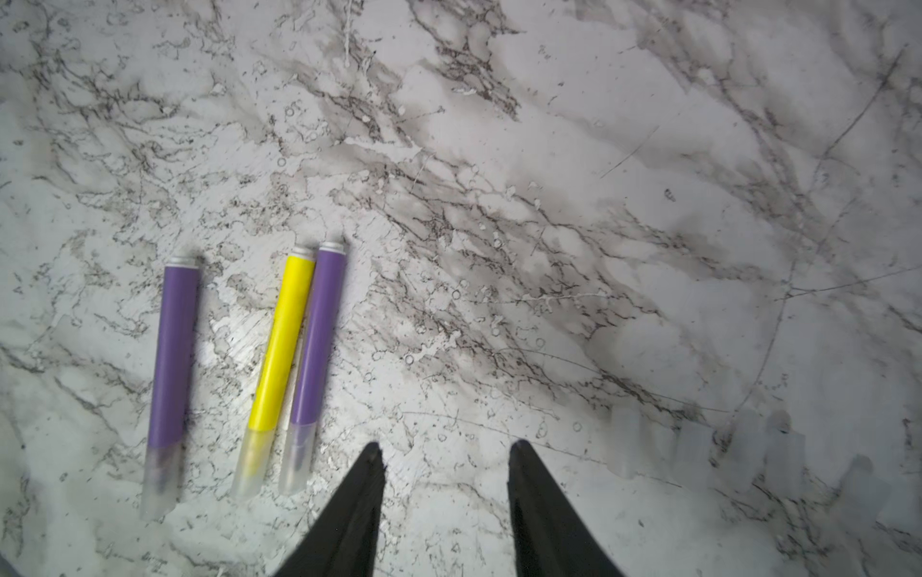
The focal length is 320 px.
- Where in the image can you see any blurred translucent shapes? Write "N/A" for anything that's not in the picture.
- 747,445
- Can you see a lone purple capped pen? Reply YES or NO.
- YES
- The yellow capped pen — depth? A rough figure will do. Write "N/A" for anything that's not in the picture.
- ~18 centimetres
